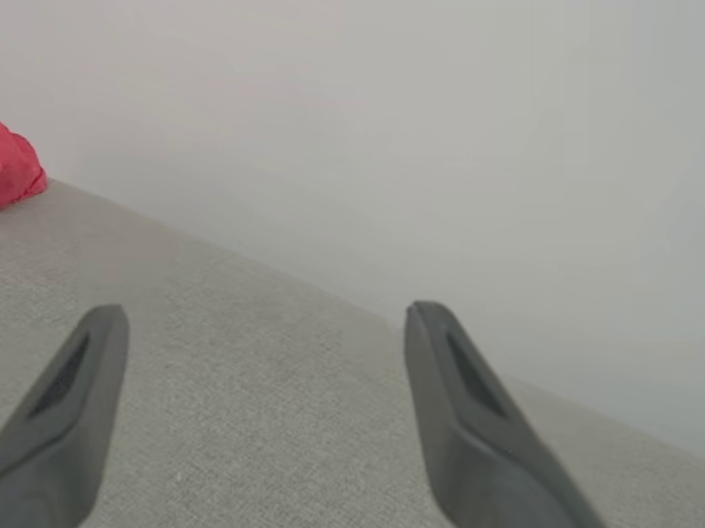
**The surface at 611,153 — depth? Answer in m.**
approximately 0.481 m

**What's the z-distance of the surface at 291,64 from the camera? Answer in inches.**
approximately 21.6 in

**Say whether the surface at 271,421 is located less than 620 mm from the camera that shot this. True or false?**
true

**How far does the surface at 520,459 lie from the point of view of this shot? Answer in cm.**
approximately 8.2 cm

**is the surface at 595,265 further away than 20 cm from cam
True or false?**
true

